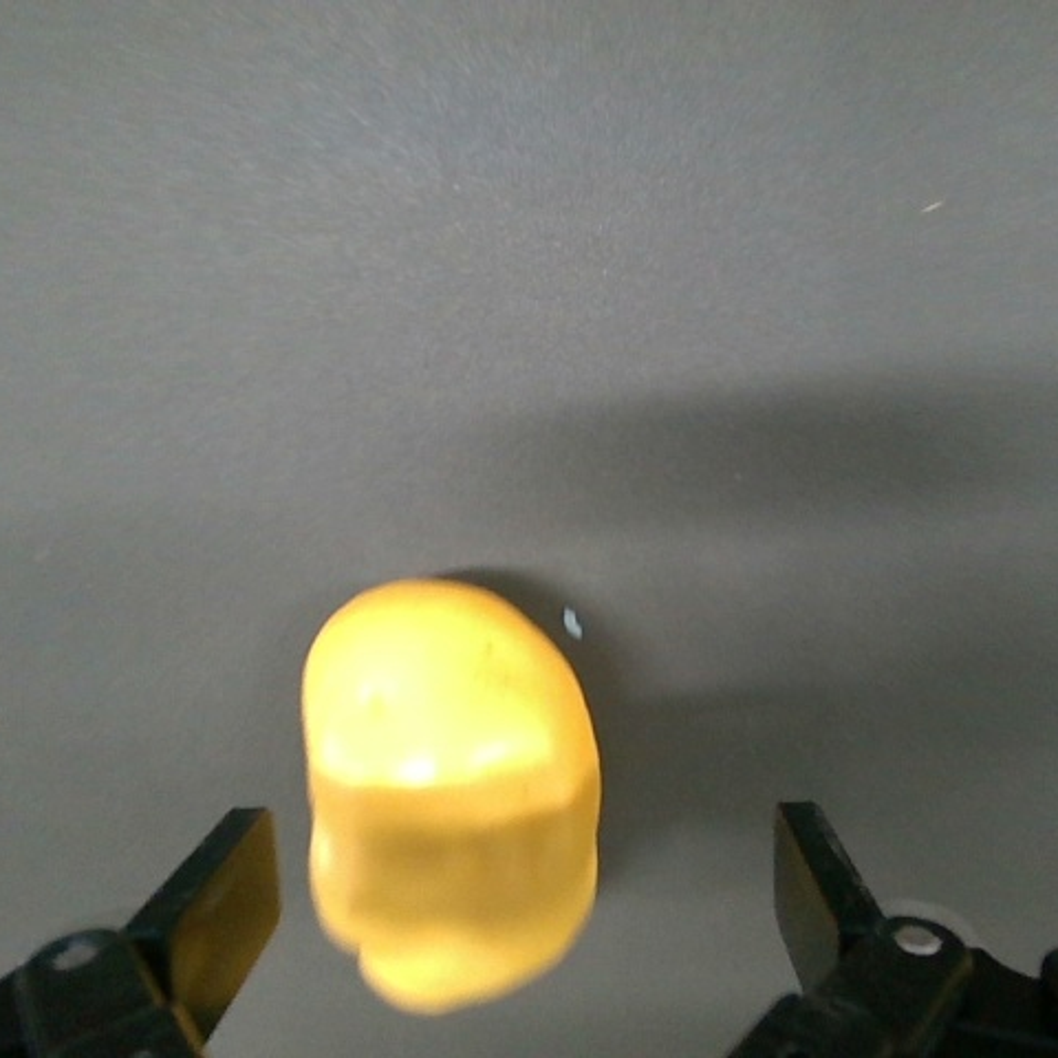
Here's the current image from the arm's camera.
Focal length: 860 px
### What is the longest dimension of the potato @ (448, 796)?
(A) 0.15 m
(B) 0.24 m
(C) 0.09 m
(C)

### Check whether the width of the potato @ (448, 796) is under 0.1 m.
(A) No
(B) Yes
(B)

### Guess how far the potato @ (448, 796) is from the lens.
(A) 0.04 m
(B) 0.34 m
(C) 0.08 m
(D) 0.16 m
(D)

